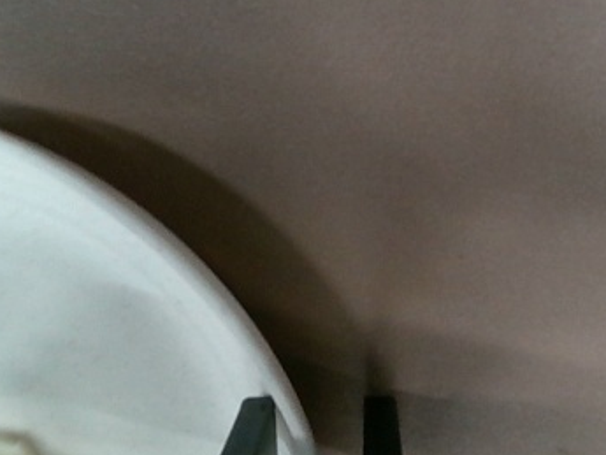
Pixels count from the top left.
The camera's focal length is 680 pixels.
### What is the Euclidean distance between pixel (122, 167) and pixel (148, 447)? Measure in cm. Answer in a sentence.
distance from pixel (122, 167) to pixel (148, 447) is roughly 6.8 cm

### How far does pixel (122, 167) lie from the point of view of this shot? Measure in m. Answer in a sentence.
Pixel (122, 167) lies at roughly 0.164 m from the camera.

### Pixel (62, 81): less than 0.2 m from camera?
Yes.

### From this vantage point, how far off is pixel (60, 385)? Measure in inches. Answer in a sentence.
From the viewpoint of this photo, pixel (60, 385) is 6.8 in away.

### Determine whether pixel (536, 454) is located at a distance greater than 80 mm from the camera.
Yes.

